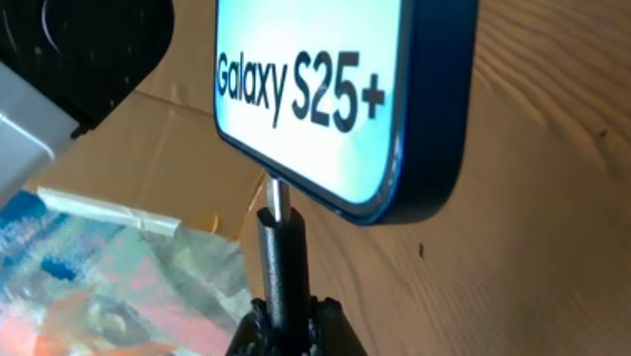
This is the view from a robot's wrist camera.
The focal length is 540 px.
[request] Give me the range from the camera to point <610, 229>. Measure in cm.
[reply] 33.6 centimetres
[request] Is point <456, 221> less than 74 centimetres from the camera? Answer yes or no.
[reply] yes
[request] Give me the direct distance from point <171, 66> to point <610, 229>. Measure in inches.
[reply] 24.9 inches
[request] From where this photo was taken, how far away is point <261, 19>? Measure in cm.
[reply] 8.7 centimetres
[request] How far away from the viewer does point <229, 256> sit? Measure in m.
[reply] 1.015 metres
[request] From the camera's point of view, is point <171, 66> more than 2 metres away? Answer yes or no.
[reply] no
